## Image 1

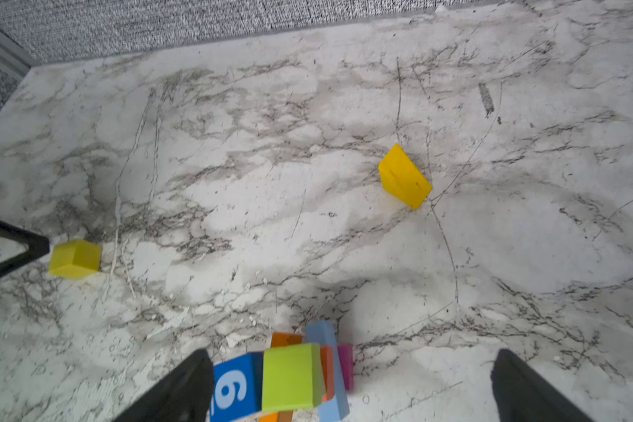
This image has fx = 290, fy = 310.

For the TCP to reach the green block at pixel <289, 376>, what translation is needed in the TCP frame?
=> 34 millimeters left, 67 millimeters down, 42 millimeters forward
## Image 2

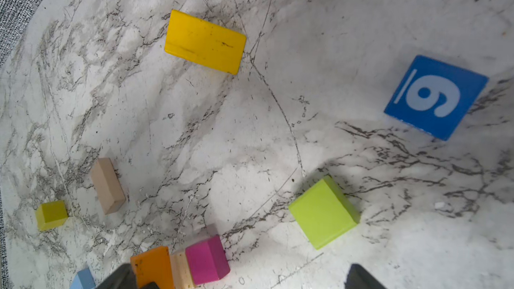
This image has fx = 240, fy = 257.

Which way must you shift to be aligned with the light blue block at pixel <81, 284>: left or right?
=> Left
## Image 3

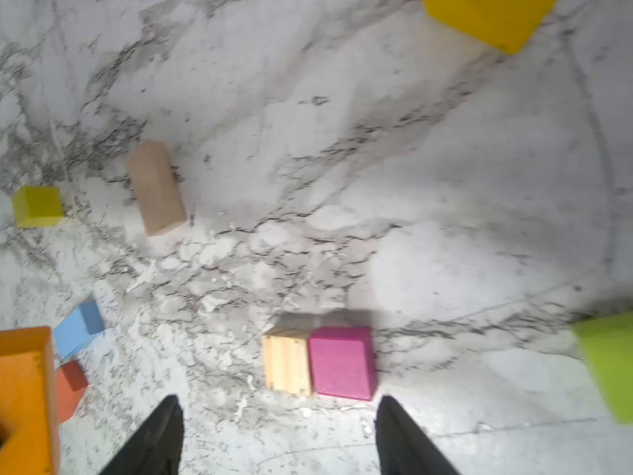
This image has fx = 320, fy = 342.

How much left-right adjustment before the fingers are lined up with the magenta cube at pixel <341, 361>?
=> 32 millimeters right
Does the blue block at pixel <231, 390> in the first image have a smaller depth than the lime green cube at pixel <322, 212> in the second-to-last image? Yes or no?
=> No
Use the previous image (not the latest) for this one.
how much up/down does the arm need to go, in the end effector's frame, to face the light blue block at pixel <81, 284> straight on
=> 219 millimeters down
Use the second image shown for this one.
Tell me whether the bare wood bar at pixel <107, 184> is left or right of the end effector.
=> Left
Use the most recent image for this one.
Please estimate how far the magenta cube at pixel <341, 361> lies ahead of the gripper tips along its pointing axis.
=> 54 millimeters
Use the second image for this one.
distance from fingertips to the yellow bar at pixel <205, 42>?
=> 152 millimeters
